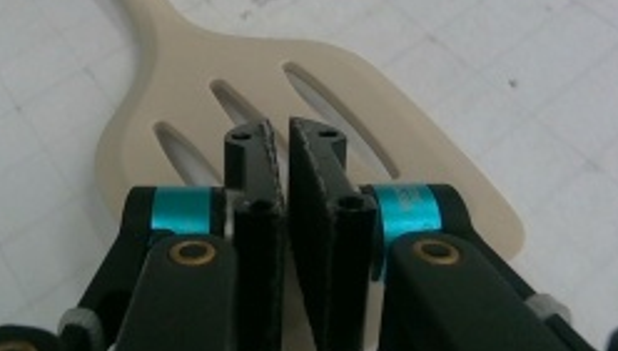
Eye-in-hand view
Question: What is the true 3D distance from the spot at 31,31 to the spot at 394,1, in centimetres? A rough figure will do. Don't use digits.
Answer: Twelve centimetres

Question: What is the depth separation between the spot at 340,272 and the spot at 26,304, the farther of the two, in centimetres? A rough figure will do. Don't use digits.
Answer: Five centimetres

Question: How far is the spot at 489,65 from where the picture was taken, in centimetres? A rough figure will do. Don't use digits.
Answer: Eighteen centimetres

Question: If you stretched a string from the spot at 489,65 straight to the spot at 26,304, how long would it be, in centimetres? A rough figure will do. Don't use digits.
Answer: Fifteen centimetres

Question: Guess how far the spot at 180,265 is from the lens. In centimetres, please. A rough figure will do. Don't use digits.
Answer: Seven centimetres

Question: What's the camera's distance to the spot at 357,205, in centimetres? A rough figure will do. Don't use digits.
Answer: Eight centimetres

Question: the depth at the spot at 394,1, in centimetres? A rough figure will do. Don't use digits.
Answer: Nineteen centimetres

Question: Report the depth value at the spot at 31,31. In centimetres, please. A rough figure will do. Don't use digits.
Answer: Seventeen centimetres

